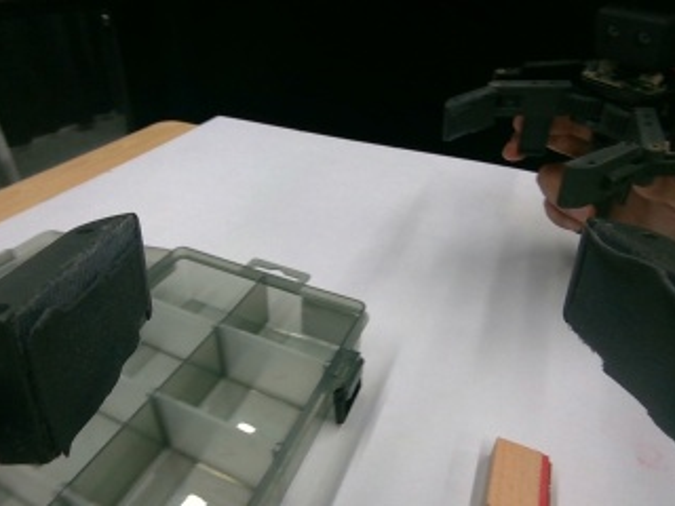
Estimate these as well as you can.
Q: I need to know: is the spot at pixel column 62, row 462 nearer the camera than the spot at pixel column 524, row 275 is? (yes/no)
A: Yes.
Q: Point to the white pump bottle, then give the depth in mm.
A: No white pump bottle visible.
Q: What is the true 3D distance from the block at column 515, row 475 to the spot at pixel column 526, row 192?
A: 333 mm.
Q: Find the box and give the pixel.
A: column 218, row 370
